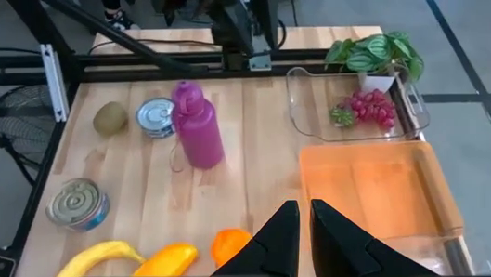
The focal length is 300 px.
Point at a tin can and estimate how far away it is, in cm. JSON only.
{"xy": [77, 209], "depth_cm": 50.1}
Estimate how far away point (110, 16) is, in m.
1.928
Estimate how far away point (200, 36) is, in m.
0.781
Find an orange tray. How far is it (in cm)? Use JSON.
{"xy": [379, 180], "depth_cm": 59.6}
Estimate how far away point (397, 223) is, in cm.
55.1
